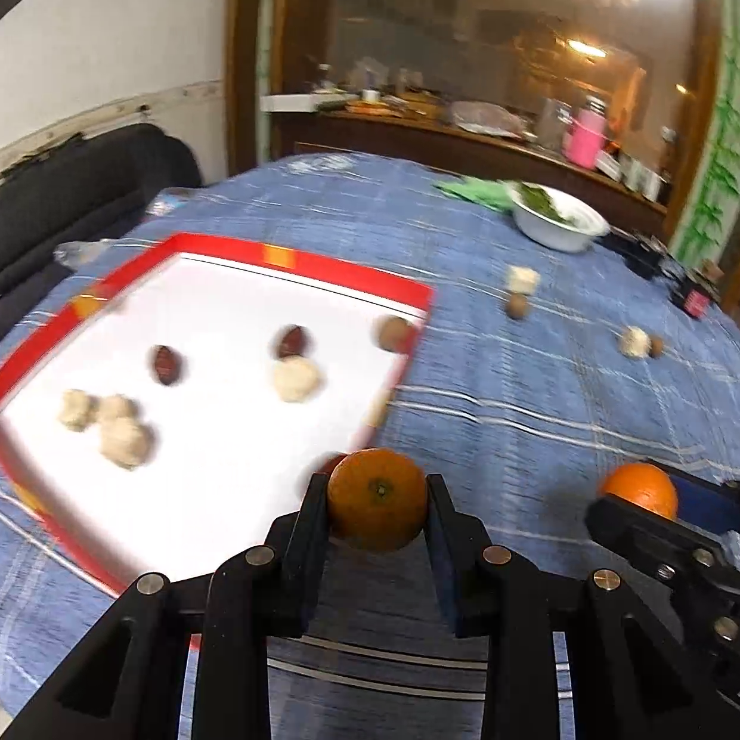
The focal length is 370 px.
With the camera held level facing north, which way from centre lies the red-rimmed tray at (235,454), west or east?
West
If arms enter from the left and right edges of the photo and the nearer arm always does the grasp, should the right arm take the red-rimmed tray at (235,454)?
No
